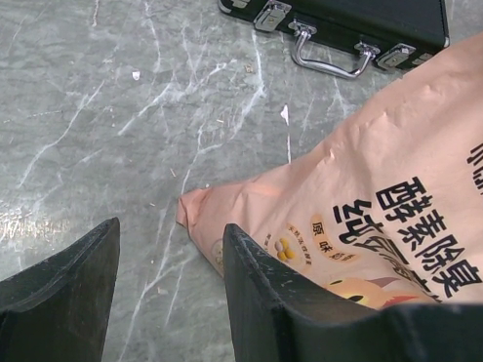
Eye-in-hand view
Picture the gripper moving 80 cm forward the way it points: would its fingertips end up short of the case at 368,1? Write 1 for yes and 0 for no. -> 0
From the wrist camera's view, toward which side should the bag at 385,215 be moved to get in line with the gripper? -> left
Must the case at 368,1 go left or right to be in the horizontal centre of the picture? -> left
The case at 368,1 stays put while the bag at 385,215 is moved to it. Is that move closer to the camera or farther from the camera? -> farther
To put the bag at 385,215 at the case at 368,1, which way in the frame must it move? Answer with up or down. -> up
